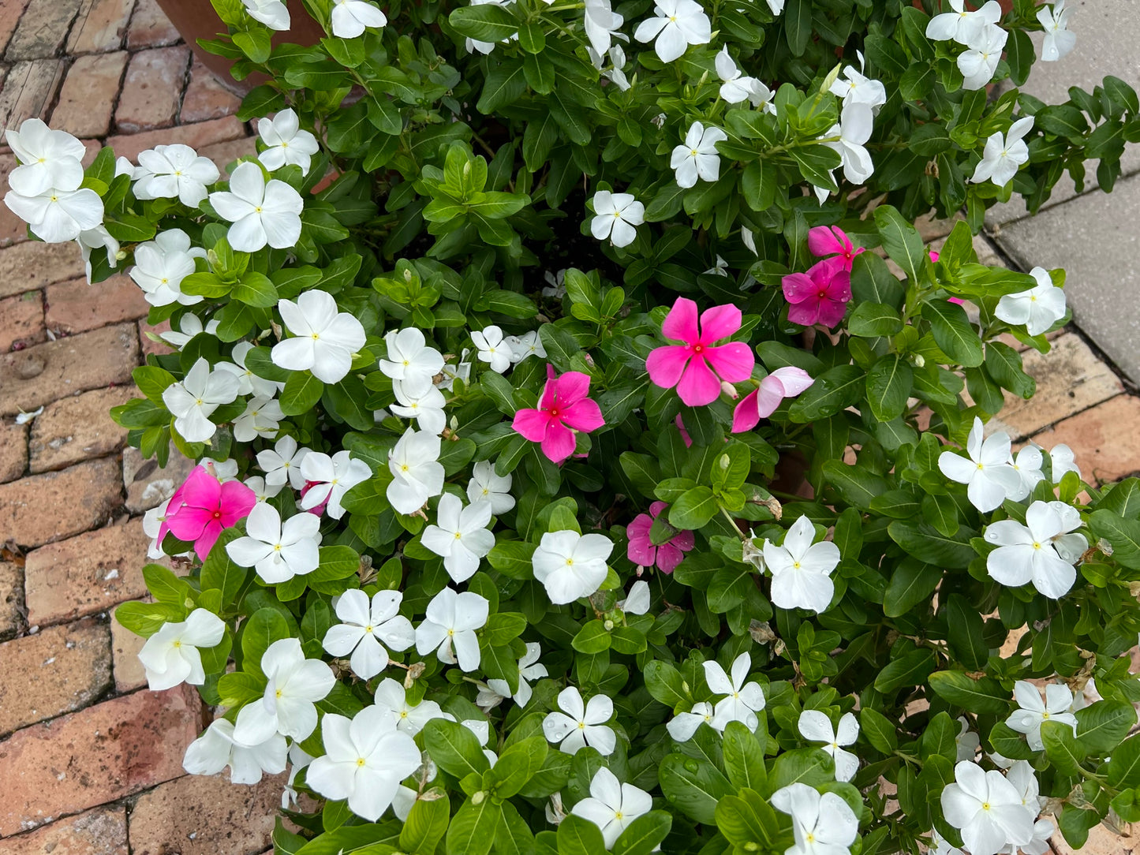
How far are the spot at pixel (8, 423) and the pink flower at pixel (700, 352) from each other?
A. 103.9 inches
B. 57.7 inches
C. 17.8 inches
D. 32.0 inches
D. 32.0 inches
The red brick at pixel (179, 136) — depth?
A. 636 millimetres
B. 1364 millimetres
B. 1364 millimetres
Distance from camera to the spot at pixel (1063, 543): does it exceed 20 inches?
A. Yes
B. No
A. Yes
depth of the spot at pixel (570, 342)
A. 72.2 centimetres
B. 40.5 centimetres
A. 72.2 centimetres
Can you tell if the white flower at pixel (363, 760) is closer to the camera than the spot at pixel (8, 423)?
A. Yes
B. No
A. Yes
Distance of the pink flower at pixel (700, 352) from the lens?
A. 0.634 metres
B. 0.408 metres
A. 0.634 metres
